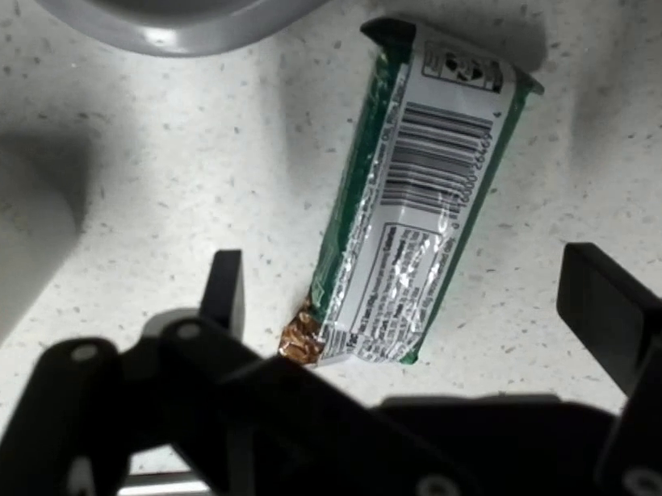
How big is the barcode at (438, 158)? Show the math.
Physical size ≈ 3.1 cm
Edges: (426, 210), (450, 112)
Size in pixels = √((450 − 426)² + (210 − 112)²) = 101 px
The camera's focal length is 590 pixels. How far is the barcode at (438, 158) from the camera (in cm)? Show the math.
Distance from the camera = focal length × physical size / size in pixels = 590 × 3.1 / 101 = 18.1 cm
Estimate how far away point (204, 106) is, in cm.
19.3
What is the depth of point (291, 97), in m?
0.19
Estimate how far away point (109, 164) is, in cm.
20.5
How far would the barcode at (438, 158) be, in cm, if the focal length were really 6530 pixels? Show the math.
Distance from the camera = focal length × physical size / size in pixels = 6530 × 3.1 / 101 = 200.4 cm
